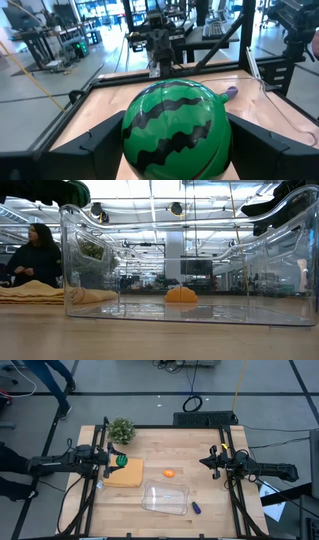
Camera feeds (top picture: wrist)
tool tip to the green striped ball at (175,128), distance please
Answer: Right now, the green striped ball at (175,128) is 4.1 centimetres from the gripper tips.
